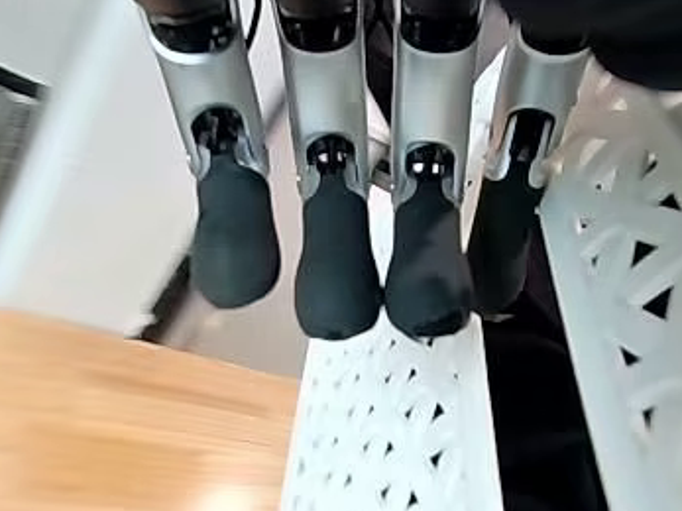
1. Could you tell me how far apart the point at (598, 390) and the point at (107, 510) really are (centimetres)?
39.1 centimeters.
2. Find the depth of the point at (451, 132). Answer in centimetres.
11.5 centimeters.
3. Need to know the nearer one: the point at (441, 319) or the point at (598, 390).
The point at (598, 390).
